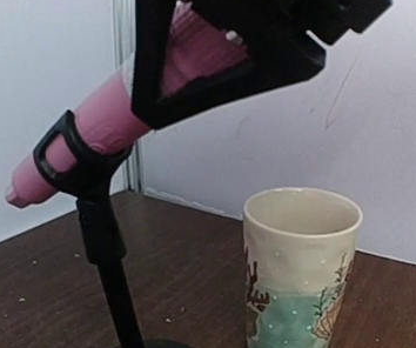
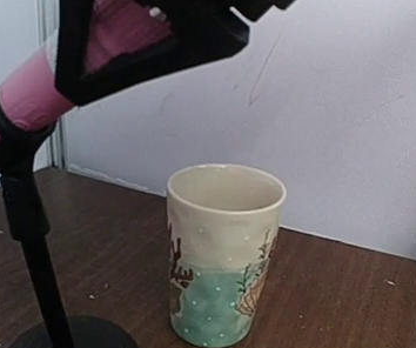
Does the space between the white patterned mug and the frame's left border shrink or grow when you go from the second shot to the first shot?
Grow.
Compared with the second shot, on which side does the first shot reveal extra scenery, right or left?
Left.
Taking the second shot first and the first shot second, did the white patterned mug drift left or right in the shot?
Right.
